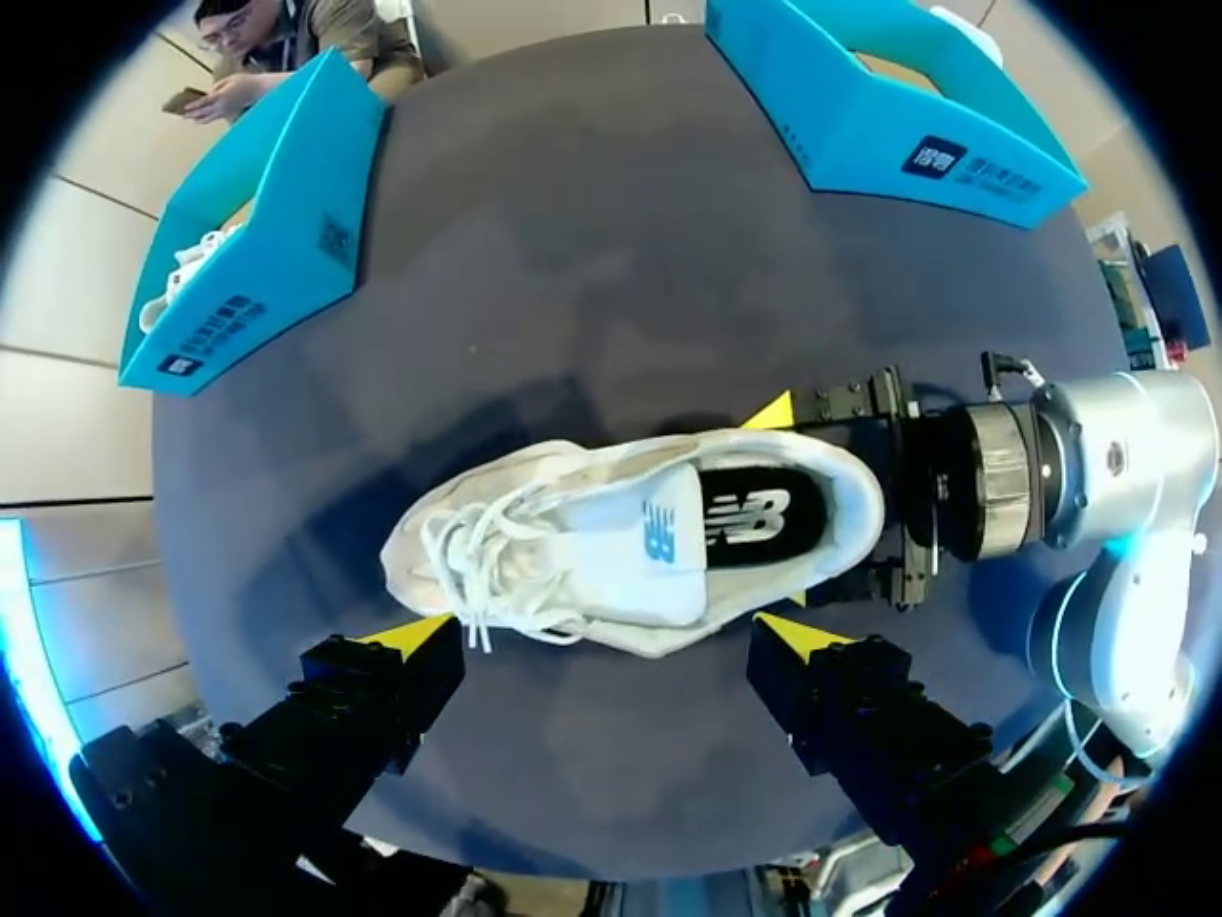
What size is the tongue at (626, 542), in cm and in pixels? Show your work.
True size ≈ 5.5 cm
Opposite edges: (623, 489), (631, 621)
Apparent size = √((631 - 623)² + (621 - 489)²) = 132 px
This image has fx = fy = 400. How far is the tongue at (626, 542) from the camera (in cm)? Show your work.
Depth = focal length × true size / apparent size = 400 × 5.5 / 132 = 16.7 cm
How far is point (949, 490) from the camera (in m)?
0.150
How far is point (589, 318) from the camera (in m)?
0.268
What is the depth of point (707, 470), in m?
0.229
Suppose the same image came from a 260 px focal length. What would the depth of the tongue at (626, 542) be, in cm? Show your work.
Depth = focal length × true size / apparent size = 260 × 5.5 / 132 = 10.8 cm
